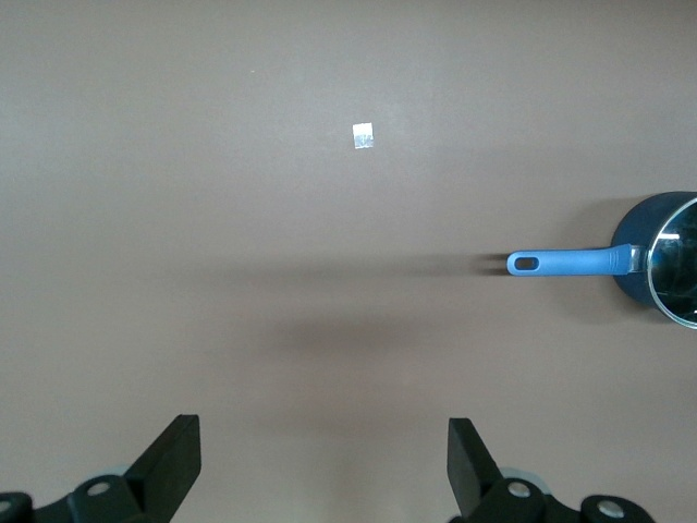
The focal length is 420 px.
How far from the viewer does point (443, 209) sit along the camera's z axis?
567mm

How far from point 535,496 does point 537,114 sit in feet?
1.79

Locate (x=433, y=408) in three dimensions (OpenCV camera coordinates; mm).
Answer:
(120, 208, 617)

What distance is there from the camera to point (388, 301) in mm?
592

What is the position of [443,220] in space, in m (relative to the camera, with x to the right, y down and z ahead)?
(0.124, -0.061, 0.570)

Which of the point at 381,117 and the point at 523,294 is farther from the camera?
the point at 523,294

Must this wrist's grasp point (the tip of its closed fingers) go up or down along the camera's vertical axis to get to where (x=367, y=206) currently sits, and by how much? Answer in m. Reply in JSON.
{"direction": "up", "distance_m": 0.142}

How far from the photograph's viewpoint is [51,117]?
1.775 ft

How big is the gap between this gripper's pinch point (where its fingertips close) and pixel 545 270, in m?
0.42

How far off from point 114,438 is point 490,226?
0.63 metres

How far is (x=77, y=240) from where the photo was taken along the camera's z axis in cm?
57.3

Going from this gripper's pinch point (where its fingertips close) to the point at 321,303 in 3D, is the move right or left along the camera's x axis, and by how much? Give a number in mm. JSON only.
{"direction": "left", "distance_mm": 32}

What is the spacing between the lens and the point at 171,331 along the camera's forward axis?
0.60m

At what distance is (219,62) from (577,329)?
1.981 ft

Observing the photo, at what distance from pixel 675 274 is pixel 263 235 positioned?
0.54 m

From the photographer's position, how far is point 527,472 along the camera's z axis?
0.63 meters

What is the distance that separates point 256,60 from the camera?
528mm

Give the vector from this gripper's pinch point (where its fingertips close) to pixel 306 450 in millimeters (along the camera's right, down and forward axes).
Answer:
(-58, 214, 466)

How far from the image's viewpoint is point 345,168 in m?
0.55

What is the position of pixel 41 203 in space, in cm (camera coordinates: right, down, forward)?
(-41.7, -8.5, 56.2)

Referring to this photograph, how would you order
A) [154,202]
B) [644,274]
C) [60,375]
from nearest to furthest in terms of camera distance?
[644,274] < [154,202] < [60,375]

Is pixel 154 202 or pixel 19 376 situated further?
pixel 19 376

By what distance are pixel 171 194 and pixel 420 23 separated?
387mm

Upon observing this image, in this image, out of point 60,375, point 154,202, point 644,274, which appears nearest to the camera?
point 644,274

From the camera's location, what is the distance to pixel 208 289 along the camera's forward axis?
588mm

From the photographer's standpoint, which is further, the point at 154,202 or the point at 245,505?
the point at 245,505

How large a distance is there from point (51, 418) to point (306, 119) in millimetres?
576
